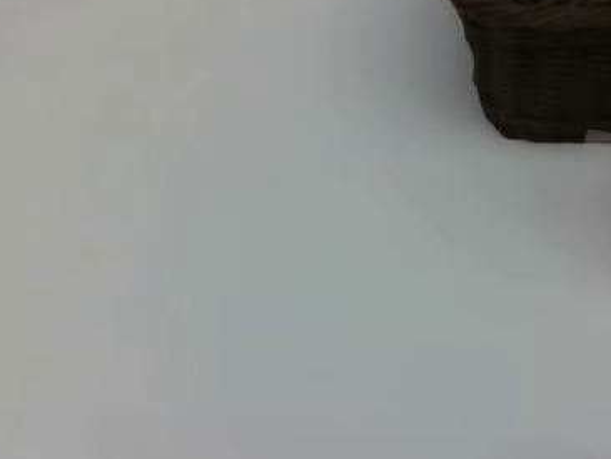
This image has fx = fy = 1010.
Find the depth of the point at [214, 271]. Use a full sentence.

The distance between the camera and the point at [214, 271] comes out to 476 mm.

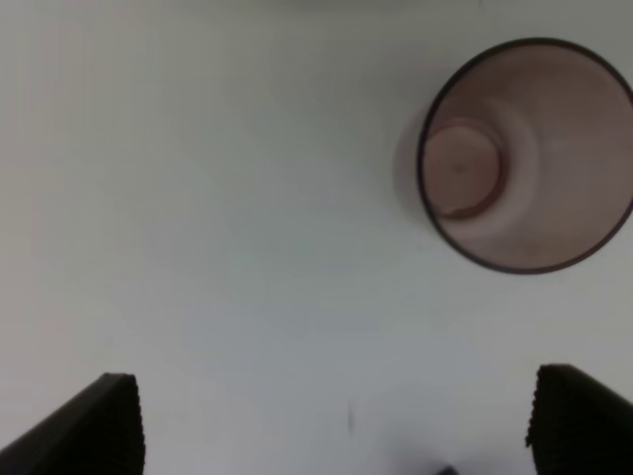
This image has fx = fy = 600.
Find the depth of the point at [387, 173]. Use a full sentence.

The distance between the camera and the point at [387, 173] comes out to 281 mm.

